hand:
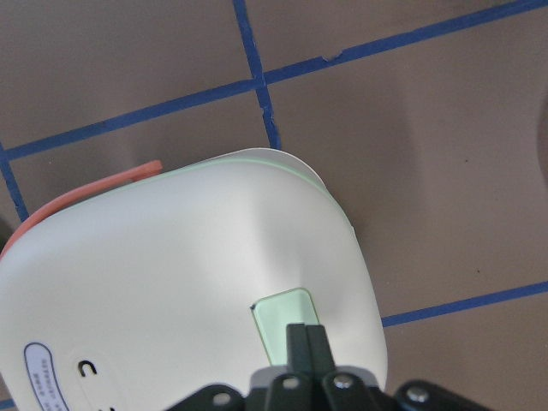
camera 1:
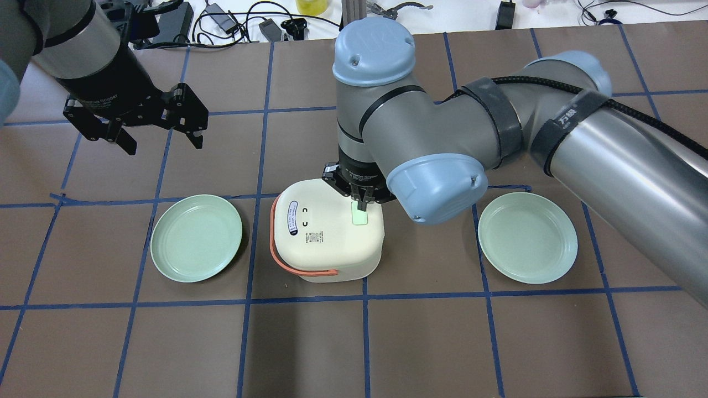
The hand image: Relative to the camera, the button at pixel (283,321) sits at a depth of 16.9 cm.
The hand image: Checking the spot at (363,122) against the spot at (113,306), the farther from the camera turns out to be the spot at (363,122).
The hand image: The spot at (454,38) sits 31.2 cm from the camera.
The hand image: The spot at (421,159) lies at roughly 33.3 cm from the camera.
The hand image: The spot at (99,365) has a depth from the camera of 17.8 cm.
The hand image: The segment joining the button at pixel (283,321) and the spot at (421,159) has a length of 22.0 cm.
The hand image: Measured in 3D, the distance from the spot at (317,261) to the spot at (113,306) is 9.1 cm.
